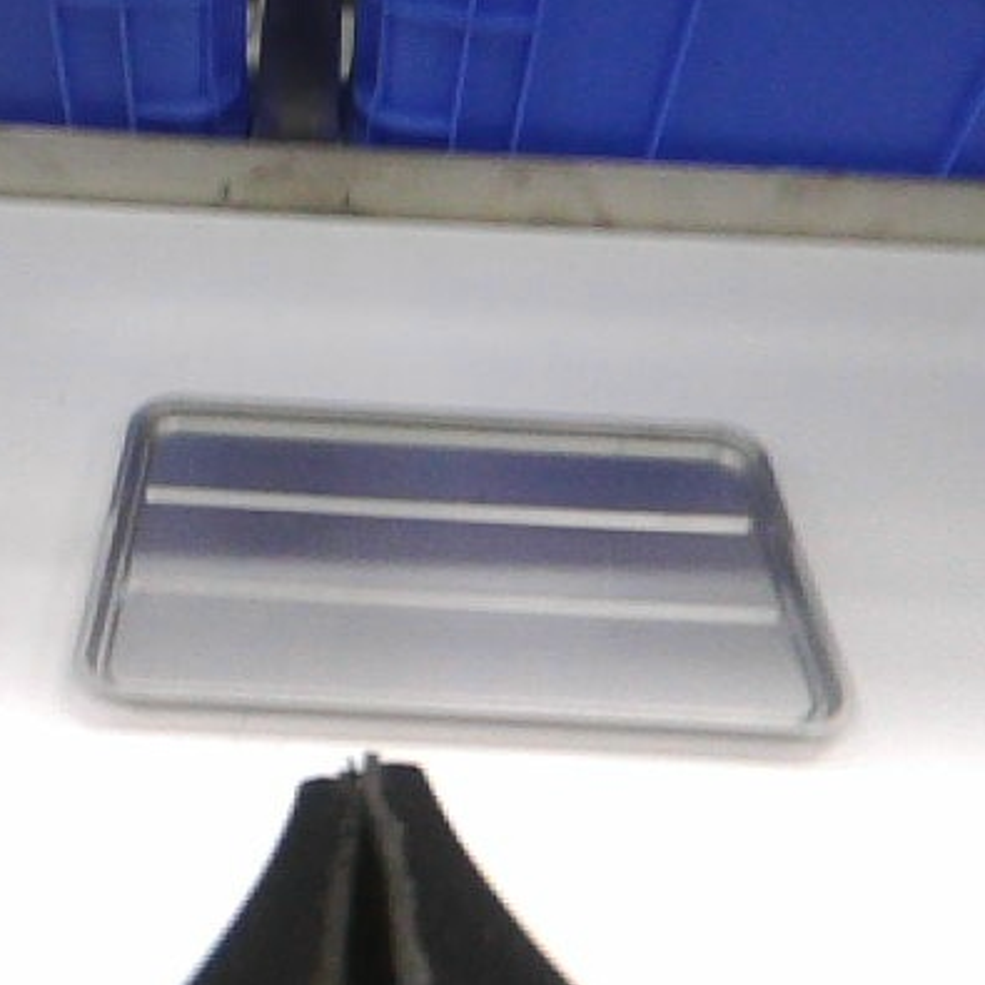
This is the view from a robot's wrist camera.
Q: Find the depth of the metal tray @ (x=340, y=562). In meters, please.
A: 0.414
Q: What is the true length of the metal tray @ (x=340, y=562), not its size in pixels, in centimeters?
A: 23.6
